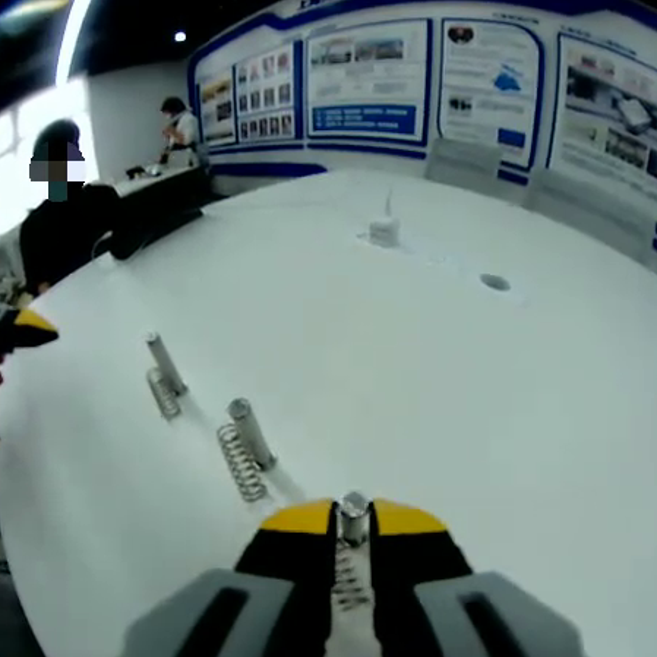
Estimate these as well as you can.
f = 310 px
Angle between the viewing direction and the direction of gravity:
52°
